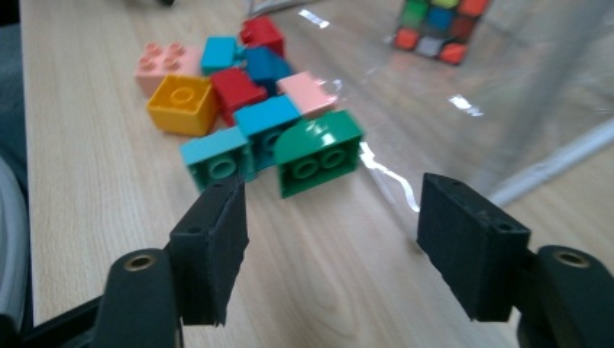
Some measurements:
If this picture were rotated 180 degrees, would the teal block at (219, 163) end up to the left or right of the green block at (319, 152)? right
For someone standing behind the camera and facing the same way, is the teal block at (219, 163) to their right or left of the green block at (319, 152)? left
